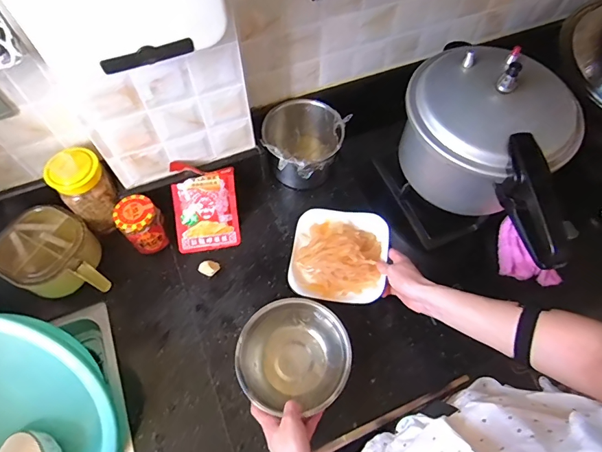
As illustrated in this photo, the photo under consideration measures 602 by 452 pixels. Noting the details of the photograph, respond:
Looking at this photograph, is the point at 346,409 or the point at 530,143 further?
the point at 346,409

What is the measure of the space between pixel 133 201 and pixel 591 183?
871mm

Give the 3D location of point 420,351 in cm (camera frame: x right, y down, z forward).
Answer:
(20.4, 21.4, 69.0)

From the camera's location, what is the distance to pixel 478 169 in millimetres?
573

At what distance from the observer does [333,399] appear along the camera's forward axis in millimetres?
589

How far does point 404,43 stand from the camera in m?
0.83

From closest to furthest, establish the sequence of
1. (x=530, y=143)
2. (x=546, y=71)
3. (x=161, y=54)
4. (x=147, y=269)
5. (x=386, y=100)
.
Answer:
1. (x=161, y=54)
2. (x=530, y=143)
3. (x=546, y=71)
4. (x=147, y=269)
5. (x=386, y=100)

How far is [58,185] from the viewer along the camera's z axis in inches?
25.65

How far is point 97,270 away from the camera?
0.71 meters

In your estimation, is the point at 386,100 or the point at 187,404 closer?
the point at 187,404

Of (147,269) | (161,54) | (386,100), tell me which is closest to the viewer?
(161,54)

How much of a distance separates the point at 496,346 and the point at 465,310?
0.197 feet

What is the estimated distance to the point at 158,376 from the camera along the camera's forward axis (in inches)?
26.39

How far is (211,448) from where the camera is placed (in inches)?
24.65

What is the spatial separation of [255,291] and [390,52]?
0.55 meters

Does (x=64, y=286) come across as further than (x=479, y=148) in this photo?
Yes

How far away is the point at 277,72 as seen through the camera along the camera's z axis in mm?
757

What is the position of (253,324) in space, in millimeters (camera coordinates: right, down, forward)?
(-76, 158, 654)

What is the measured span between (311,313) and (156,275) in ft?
0.97

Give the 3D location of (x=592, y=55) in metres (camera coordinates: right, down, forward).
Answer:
(0.574, -0.336, 0.786)

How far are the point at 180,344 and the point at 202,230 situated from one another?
208mm

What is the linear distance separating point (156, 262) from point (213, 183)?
7.24 inches

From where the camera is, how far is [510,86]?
0.58m
